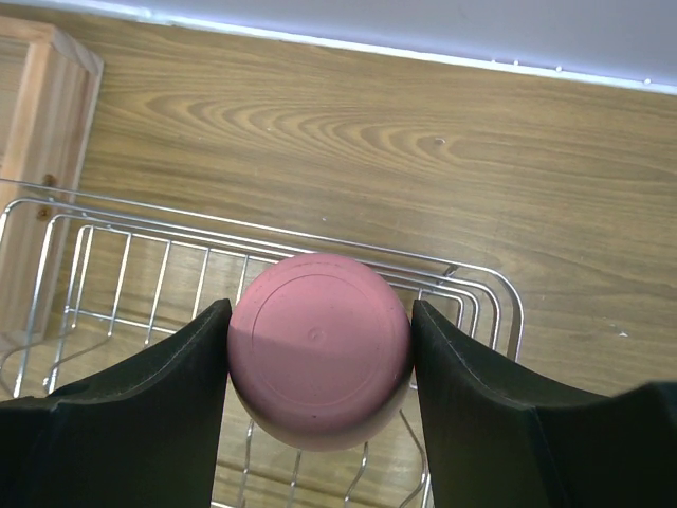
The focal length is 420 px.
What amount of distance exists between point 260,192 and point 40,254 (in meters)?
0.175

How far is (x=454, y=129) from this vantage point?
0.972 feet

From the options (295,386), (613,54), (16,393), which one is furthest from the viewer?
(16,393)

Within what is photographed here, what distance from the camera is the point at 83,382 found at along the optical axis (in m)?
0.080

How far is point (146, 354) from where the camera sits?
9.7 centimetres

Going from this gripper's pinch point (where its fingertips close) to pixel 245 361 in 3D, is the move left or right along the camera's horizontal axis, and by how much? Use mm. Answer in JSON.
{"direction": "left", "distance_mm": 21}

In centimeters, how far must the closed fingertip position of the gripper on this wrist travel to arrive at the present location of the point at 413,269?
16.0

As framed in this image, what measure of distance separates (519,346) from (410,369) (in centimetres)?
19.0

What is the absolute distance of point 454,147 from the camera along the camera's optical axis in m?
0.296

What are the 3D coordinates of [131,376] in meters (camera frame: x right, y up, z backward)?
(-0.042, -0.024, -0.083)

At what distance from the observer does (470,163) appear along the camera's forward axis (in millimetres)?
294

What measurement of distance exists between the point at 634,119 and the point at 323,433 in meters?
0.300

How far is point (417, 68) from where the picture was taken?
301 mm

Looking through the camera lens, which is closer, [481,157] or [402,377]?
[402,377]

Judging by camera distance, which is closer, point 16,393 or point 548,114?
point 548,114

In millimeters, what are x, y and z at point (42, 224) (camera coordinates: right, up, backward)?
(-224, 23, -308)

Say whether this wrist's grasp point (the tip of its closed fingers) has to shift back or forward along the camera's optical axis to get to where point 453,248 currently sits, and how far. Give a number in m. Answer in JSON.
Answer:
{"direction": "forward", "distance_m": 0.145}

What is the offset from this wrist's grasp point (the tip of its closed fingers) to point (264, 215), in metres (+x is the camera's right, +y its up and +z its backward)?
(-0.051, 0.050, -0.164)

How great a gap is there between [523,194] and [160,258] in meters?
0.274

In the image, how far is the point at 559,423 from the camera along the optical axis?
48 mm

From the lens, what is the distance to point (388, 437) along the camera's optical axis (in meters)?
0.296

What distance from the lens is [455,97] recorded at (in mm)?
297

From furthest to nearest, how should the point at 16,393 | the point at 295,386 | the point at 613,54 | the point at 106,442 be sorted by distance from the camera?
the point at 16,393, the point at 613,54, the point at 295,386, the point at 106,442

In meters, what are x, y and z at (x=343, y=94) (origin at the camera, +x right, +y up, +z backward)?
(0.001, 0.120, -0.308)
